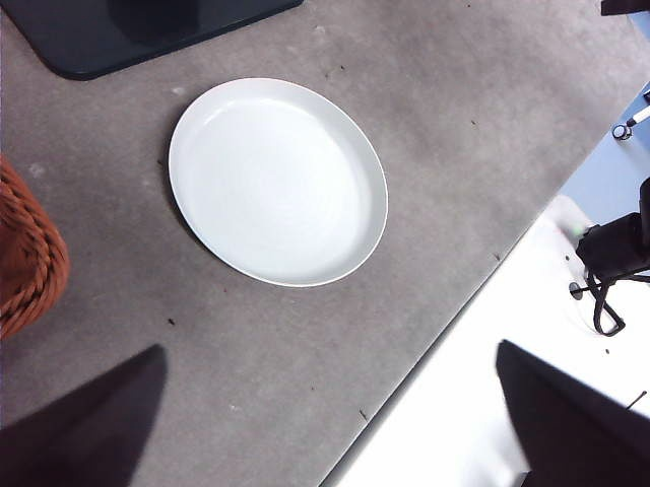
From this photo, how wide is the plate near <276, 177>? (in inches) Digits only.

7

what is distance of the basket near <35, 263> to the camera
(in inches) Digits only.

10

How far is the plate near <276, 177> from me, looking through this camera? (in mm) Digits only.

389

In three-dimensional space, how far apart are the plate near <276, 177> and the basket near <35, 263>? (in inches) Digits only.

8

